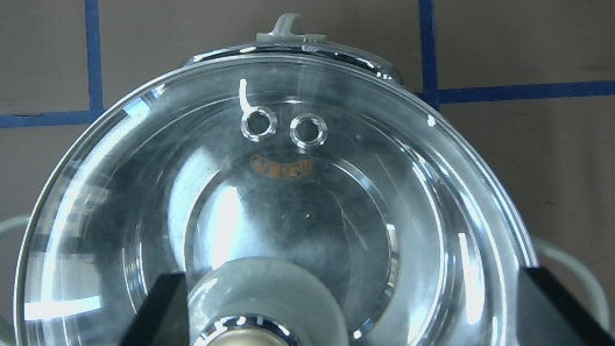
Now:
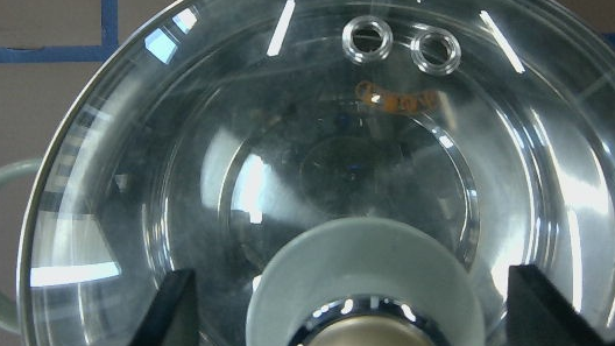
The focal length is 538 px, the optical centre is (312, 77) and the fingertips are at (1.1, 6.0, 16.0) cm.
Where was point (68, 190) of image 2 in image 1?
[53, 234]
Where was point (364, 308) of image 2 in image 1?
[252, 323]
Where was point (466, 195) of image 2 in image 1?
[386, 228]
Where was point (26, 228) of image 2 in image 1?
[20, 270]
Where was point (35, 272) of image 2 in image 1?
[27, 306]
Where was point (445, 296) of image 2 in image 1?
[315, 318]
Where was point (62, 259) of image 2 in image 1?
[49, 295]
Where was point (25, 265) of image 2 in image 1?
[19, 298]
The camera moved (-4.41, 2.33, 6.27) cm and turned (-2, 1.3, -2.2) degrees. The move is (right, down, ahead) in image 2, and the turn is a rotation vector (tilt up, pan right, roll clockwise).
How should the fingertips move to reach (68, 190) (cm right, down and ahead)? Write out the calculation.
Same point in image 1: (53, 234)
Lens distortion: small
Corrected for the turn = (53, 234) rotated by (2, -1.3, 2.2) degrees = (35, 205)
Disparity in x = 35 - 68 = -33 px
Pixels from centre = 35 - 312 = -277 px
Depth = (focal length * move right - pixels from centre * move ahead) / disparity = (538 * (-4.41) - (-277) * 6.27) / (-33) = (-2372.58 - (-1736.79)) / (-33) = -635.79 / (-33) = 19.3 cm
Right of the camera = (x - centre x) * depth / focal length = (68 - 312) * 19.3 / 538 = -8.8 cm
Down from the camera = (y - centre y) * depth / focal length = (190 - 77) * 19.3 / 538 = 4.1 cm
Offset = (right, down, depth) - fingertips = (-8.8, 4.1, 19.3) - (1.1, 6.0, 16.0) = (-9.9, -1.9, 3.3) cm
Between the fingers? no
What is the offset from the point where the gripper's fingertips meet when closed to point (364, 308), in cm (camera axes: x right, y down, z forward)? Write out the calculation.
Same point in image 1: (252, 323)
Lens distortion: small
Corrected for the turn = (252, 323) rotated by (2, -1.3, 2.2) degrees = (232, 299)
Disparity in x = 232 - 364 = -132 px
Pixels from centre = 232 - 312 = -80 px
Depth = (focal length * move right - pixels from centre * move ahead) / disparity = (538 * (-4.41) - (-80) * 6.27) / (-132) = (-2372.58 - (-501.6)) / (-132) = -1870.98 / (-132) = 14.2 cm
Right of the camera = (x - centre x) * depth / focal length = (364 - 312) * 14.2 / 538 = 1.4 cm
Down from the camera = (y - centre y) * depth / focal length = (308 - 77) * 14.2 / 538 = 6.1 cm
Offset = (right, down, depth) - fingertips = (1.4, 6.1, 14.2) - (1.1, 6.0, 16.0) = (0.3, 0.1, -1.8) cm
Between the fingers? yes
